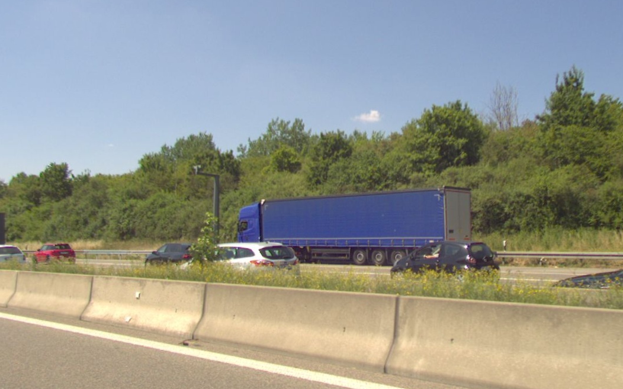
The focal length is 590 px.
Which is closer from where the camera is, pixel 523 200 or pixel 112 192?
pixel 523 200

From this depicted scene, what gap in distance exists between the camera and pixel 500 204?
3853 centimetres

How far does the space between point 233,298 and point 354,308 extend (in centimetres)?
219

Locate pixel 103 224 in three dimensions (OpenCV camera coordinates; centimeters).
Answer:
(-2529, 363, 7279)

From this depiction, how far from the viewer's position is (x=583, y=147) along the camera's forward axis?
125ft

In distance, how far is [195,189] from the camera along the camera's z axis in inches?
2653

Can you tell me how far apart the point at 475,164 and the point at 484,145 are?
2142mm

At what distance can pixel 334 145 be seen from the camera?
56.3 metres

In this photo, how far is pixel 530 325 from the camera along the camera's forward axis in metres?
5.40

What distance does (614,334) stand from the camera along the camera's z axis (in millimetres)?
4897

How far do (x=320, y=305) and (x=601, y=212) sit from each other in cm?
3228

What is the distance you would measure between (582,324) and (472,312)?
1.07 m

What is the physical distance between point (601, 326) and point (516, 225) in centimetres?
3466

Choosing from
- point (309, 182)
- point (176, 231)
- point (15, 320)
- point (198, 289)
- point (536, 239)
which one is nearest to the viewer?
point (198, 289)

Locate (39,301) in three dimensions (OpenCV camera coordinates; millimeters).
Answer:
(-5668, 2169, 12424)

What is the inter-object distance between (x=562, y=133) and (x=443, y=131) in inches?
351

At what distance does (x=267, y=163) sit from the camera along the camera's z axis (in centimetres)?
6836

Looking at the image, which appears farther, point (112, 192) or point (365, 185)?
point (112, 192)

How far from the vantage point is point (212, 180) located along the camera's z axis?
2414 inches

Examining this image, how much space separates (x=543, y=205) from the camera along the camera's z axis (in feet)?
121

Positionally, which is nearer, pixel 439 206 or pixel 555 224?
pixel 439 206

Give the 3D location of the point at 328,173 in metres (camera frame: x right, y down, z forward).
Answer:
(1.56, -1.75, 52.03)

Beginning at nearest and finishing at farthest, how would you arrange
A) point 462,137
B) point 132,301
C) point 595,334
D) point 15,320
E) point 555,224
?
point 595,334
point 132,301
point 15,320
point 555,224
point 462,137
